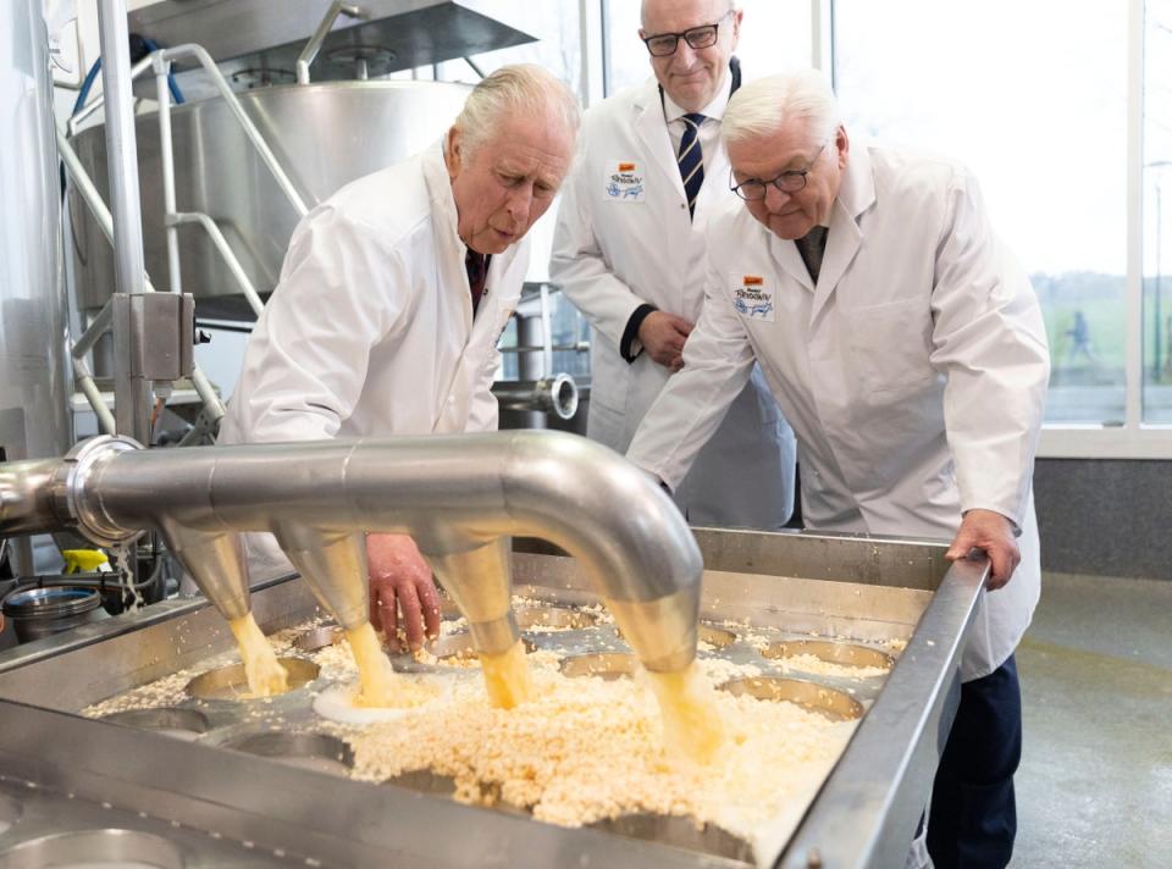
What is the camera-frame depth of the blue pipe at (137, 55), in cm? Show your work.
Opposite edges: (71, 112), (184, 99)
Physical size parallel to the image plane ≈ 34.9 cm
Apparent size = √((184 − 71)² + (112 − 99)²) = 114 px
Focal length ≈ 990 px
Distance from the camera = focal length × physical size / apparent size = 990 × 34.9 / 114 = 303.1 cm
